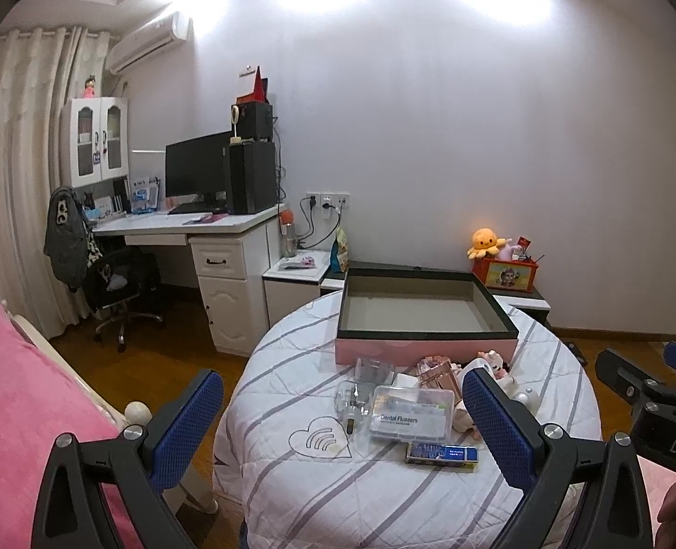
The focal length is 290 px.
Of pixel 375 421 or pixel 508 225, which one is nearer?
pixel 375 421

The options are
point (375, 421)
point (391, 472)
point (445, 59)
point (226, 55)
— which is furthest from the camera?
point (226, 55)

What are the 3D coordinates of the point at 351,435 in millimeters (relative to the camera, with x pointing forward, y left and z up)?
(284, -14, -178)

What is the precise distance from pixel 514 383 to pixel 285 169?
1567mm

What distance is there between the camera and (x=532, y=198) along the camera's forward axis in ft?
4.313

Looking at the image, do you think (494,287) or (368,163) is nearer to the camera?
(494,287)

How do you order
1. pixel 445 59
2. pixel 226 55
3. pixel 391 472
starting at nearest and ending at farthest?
1. pixel 391 472
2. pixel 445 59
3. pixel 226 55

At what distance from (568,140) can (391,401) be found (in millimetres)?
1769

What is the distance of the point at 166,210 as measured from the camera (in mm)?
1723

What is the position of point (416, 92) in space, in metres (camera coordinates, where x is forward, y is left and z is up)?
(1.265, -0.407, 0.962)

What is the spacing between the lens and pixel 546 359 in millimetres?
378

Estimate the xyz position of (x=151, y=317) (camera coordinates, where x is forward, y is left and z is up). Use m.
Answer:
(1.647, 1.263, -0.274)

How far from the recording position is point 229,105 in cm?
148.6

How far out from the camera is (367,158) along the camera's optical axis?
1458 mm

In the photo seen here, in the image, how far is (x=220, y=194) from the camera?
1.607m

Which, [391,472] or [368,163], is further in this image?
[368,163]

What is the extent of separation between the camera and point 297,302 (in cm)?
142.8

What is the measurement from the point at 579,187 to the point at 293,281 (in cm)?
174.0

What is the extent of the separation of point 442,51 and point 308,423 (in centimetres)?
171.3

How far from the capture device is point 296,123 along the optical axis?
145.5 centimetres

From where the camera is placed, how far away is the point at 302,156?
1.523m

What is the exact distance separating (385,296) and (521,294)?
1073 millimetres

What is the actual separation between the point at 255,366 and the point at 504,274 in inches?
52.40
